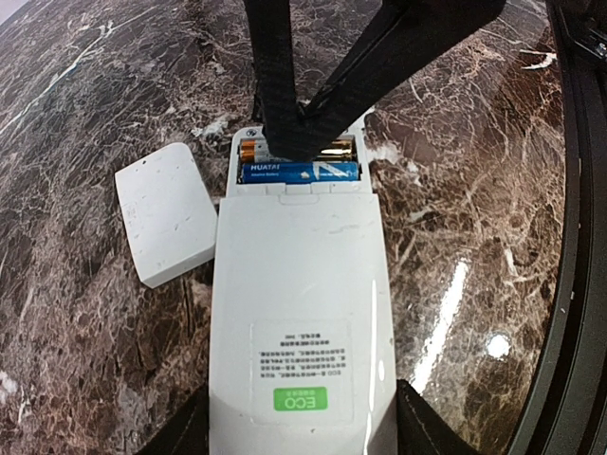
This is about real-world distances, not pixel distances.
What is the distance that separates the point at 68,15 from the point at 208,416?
15.48 inches

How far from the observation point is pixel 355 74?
0.084 m

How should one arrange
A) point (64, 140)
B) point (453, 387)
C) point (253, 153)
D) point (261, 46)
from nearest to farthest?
point (261, 46) → point (453, 387) → point (253, 153) → point (64, 140)

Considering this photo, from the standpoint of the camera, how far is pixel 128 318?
0.365ft

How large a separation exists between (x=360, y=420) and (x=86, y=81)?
0.796 feet

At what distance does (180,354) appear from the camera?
4.15 inches

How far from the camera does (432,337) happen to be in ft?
0.336

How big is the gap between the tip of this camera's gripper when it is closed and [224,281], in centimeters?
4.5

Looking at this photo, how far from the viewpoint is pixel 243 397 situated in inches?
3.23

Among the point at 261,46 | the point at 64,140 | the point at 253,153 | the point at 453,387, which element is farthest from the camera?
the point at 64,140

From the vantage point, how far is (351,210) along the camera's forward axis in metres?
0.106

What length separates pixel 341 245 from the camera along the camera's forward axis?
0.101m

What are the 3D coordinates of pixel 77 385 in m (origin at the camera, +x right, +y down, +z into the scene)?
(-0.088, 0.063, 0.100)

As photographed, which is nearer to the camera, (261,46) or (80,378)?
(261,46)

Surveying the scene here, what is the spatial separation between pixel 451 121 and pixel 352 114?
0.266ft

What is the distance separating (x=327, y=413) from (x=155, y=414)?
0.064 metres

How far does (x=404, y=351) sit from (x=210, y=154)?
0.113 m

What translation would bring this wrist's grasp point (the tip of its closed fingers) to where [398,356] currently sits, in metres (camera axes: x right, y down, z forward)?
(0.033, -0.011, 0.008)

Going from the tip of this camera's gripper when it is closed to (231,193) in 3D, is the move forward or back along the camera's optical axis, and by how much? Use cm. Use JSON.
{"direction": "forward", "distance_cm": 2.1}

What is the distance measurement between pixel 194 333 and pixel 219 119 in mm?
98

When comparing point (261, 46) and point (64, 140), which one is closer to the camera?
point (261, 46)

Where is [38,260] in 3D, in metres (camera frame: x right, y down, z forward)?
(-0.125, 0.015, 0.124)

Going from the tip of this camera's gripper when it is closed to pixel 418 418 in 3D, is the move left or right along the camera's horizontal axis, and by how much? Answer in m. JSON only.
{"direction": "right", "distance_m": 0.029}

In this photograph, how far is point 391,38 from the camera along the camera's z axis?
72mm

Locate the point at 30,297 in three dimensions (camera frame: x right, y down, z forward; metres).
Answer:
(-0.125, 0.032, 0.116)

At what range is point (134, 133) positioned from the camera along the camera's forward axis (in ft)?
0.489
